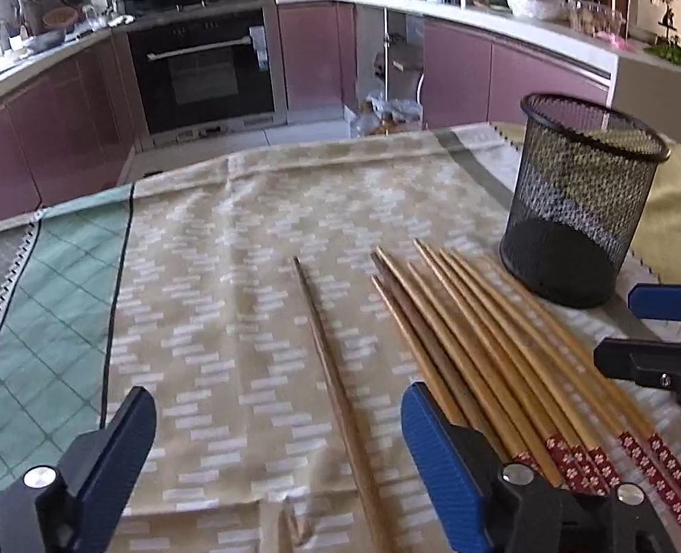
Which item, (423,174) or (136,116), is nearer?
(423,174)

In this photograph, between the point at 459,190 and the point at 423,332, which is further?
the point at 459,190

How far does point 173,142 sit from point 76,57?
3.166ft

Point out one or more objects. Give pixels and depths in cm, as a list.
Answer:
- tabletop [205, 221]: 28.6 cm
- patterned tablecloth [205, 317]: 21.4 cm
- lone stick [343, 405]: 17.6 cm

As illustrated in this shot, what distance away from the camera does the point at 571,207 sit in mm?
194

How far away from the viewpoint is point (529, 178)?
0.707 ft

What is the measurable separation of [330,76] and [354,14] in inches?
18.95

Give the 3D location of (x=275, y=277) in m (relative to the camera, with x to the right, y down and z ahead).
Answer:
(-0.037, 0.000, 0.240)

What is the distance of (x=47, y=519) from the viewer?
2.11 inches

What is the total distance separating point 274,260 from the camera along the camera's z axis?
25.2cm

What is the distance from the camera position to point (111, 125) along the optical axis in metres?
1.796

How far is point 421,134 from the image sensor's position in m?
0.383

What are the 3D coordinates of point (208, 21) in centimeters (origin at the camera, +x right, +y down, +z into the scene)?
(-66.0, -138.5, 190.2)

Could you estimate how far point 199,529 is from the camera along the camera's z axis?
0.129 m

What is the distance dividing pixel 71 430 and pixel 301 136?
7.454 feet

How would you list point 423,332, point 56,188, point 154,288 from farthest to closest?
point 56,188, point 154,288, point 423,332

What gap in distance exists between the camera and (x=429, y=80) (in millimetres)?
1340

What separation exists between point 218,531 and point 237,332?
10.2cm
